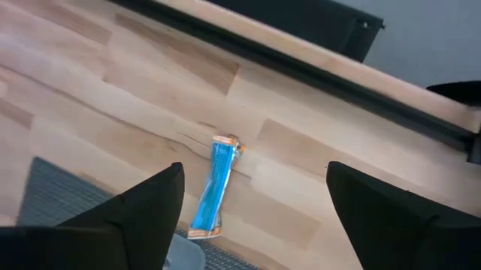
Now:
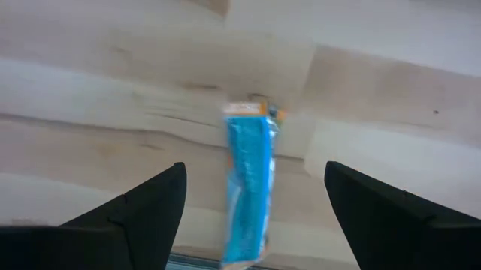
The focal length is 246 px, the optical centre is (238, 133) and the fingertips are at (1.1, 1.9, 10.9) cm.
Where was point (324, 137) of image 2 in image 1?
[263, 167]
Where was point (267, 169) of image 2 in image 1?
[226, 173]
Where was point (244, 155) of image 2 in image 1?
[216, 161]
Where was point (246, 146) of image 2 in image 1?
[218, 157]
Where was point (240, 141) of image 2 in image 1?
[216, 154]
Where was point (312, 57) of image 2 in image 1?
[263, 122]
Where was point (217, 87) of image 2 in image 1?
[215, 127]
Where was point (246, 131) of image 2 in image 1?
[220, 150]
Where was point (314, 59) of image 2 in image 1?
[264, 124]
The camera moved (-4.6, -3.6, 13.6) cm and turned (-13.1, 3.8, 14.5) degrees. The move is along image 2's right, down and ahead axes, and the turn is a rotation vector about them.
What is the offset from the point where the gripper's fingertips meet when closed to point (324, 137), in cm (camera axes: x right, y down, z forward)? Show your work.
Match in image 1: (263, 167)
Lens distortion: small
Without the rotation = (263, 167) rotated by (13.1, -3.8, -14.5) degrees = (247, 106)
Shift in x = 247 - 324 = -77 px
Pixels from centre = 247 - 238 = 9 px
Depth = (focal length · move right - pixels from centre · move ahead) / shift = (246 · (-4.6) - 9 · 13.6) / (-77) = (-1131.6 - 122.4) / (-77) = -1254 / (-77) = 16.3 cm
Right of the camera = (x - centre x) · depth / focal length = (324 - 238) · 16.3 / 246 = 5.7 cm
Down from the camera = (y - centre y) · depth / focal length = (137 - 133) · 16.3 / 246 = 0.3 cm
From the fingertips = (right, down, depth) - fingertips = (5.7, 0.3, 16.3) - (1.1, 1.9, 10.9) = (4.6, -1.6, 5.4) cm
Would the fingertips close on that exact spot? no
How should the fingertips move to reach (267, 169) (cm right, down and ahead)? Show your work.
Match in image 1: (226, 173)
Lens distortion: small
Without the rotation = (226, 173) rotated by (13.1, -3.8, -14.5) degrees = (213, 121)
Shift in x = 213 - 267 = -54 px
Pixels from centre = 213 - 238 = -25 px
Depth = (focal length · move right - pixels from centre · move ahead) / shift = (246 · (-4.6) - (-25) · 13.6) / (-54) = (-1131.6 - (-340)) / (-54) = -791.6 / (-54) = 14.7 cm
Right of the camera = (x - centre x) · depth / focal length = (267 - 238) · 14.7 / 246 = 1.7 cm
Down from the camera = (y - centre y) · depth / focal length = (169 - 133) · 14.7 / 246 = 2.2 cm
From the fingertips = (right, down, depth) - fingertips = (1.7, 2.2, 14.7) - (1.1, 1.9, 10.9) = (0.6, 0.3, 3.8) cm
Would the fingertips close on that exact spot? no
